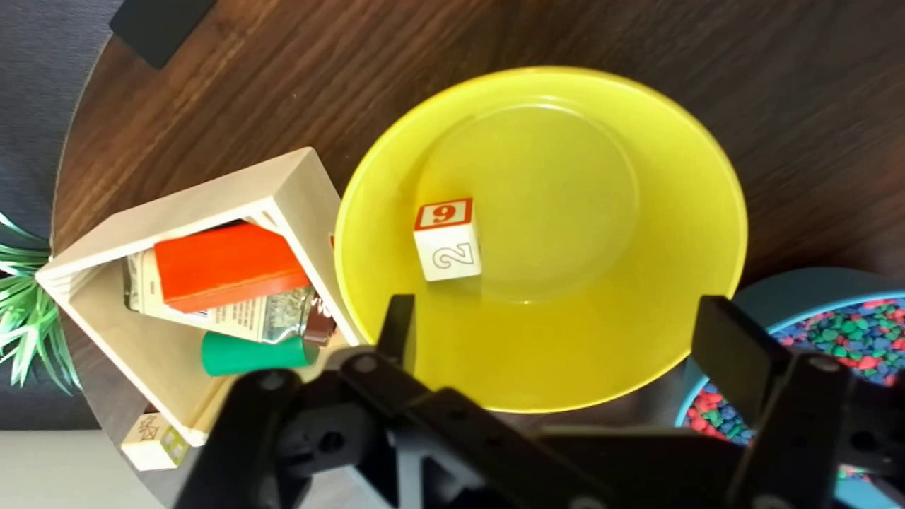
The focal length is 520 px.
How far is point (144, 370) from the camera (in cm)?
28.8
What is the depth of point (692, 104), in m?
0.249
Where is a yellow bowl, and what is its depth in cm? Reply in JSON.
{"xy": [592, 170], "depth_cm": 26.4}
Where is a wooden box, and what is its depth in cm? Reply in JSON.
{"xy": [278, 195], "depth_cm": 22.3}
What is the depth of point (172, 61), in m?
0.251
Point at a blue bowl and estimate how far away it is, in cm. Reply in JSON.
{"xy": [783, 299], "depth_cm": 26.1}
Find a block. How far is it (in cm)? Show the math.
Position in the image: (447, 246)
Edges: (441, 202), (452, 278)
Size in pixels = √((452 - 441)² + (278 - 202)²) = 77 px
Actual size ≈ 4.0 cm
Distance from the camera = focal length · actual size / size in pixels = 520 · 4.0 / 77 = 27.0 cm
